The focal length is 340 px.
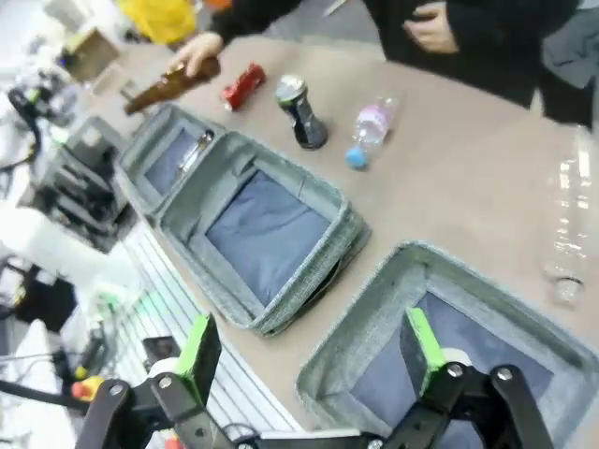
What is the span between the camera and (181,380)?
95 millimetres

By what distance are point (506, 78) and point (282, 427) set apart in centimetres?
73.6

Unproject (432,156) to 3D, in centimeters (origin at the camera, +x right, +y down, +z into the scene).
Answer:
(20.4, -11.6, 48.8)

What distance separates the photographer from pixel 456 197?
1.457 feet

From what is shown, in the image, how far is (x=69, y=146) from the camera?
176.3cm

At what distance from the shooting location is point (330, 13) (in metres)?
2.721

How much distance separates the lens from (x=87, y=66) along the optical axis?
6.068 feet

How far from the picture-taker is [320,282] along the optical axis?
0.442m

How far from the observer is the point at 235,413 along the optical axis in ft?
1.907

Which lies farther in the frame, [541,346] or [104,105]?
[104,105]

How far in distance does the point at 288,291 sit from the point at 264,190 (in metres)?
0.244

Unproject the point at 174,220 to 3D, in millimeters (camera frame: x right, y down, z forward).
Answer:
(-221, -21, 572)

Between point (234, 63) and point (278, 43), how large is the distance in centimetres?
14.4

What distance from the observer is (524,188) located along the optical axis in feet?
1.321

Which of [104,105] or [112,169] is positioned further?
[112,169]

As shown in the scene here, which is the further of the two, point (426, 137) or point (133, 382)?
point (133, 382)

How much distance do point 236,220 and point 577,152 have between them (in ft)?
1.892

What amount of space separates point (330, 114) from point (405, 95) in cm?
14.6

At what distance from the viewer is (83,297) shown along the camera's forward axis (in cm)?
78.2

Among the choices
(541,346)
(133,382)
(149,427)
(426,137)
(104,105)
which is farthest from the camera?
(104,105)

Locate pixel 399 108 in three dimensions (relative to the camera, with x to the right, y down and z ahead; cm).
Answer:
(17.5, -21.9, 56.0)

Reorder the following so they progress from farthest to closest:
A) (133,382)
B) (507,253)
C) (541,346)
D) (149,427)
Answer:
1. (133,382)
2. (507,253)
3. (541,346)
4. (149,427)

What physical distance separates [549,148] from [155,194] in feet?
2.595
